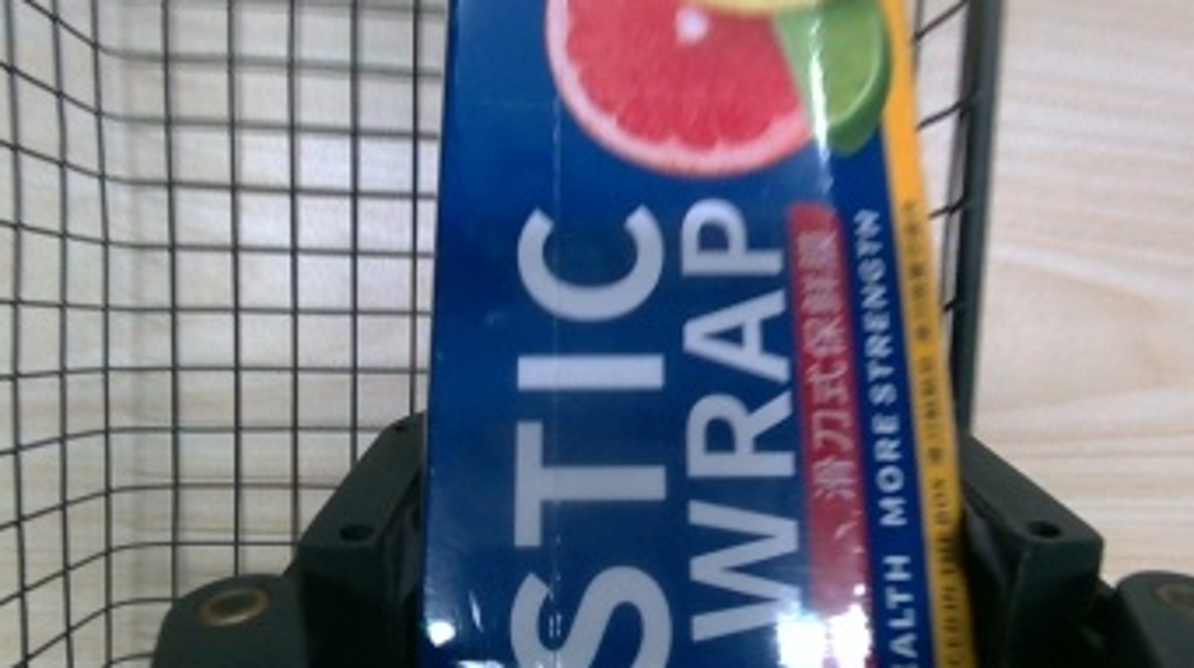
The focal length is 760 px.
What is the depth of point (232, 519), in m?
0.17
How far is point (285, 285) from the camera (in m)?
0.17
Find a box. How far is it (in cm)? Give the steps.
Location: (698, 662)
Endpoints: (432, 410), (947, 410)
Size in pixels = 947 − 432 = 515 px
True size ≈ 5.0 cm
Distance from the camera = focal length × true size ÷ size in pixels = 760 × 5.0 ÷ 515 = 7.4 cm
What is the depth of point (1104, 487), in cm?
19.1
